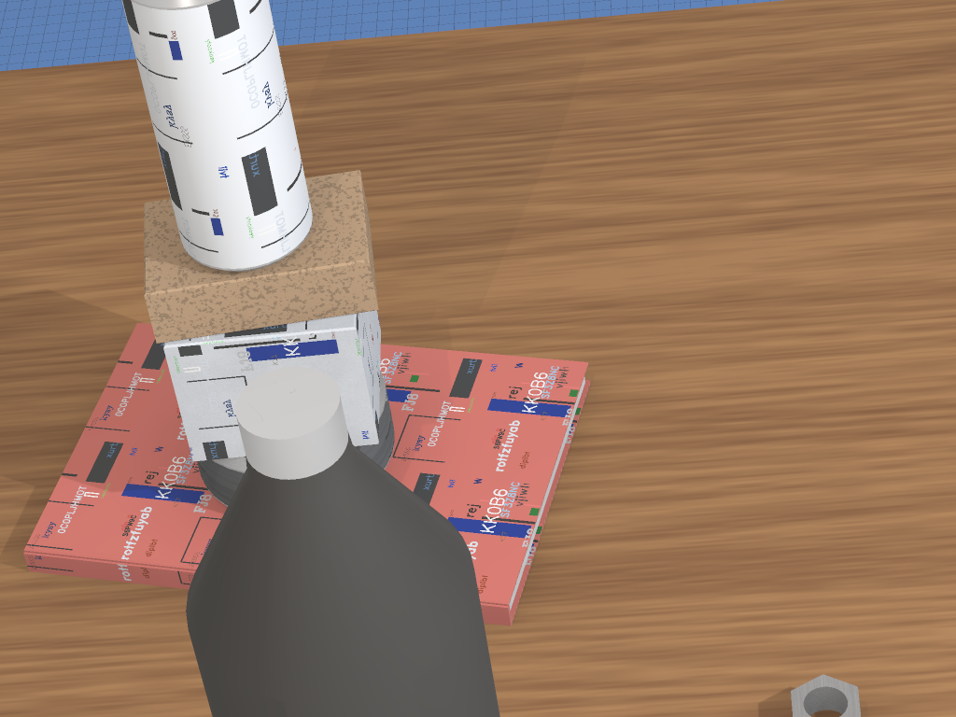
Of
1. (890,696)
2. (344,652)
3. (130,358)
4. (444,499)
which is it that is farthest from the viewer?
(130,358)

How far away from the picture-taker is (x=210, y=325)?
44.61 inches

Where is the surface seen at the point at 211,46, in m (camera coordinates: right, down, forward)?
(-0.098, -0.114, 1.045)

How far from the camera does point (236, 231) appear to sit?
1104mm

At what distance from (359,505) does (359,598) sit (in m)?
0.027

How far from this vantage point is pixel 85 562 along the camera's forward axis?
119.7cm

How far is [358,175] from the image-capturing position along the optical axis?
1.158 m

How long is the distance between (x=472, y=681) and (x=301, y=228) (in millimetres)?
306

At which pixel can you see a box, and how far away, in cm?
[272, 289], 112.4 cm

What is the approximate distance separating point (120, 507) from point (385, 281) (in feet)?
0.597

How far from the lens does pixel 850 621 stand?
1136 mm

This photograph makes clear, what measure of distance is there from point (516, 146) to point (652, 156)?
6.7 centimetres

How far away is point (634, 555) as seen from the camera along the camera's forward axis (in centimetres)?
117.6

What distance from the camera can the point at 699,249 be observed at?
131.3 centimetres

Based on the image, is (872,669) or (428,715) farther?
(872,669)

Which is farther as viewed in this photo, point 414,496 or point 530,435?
point 530,435

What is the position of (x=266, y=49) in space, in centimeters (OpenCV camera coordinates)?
(-7.9, -11.5, 106.5)

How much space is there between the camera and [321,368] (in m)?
1.145
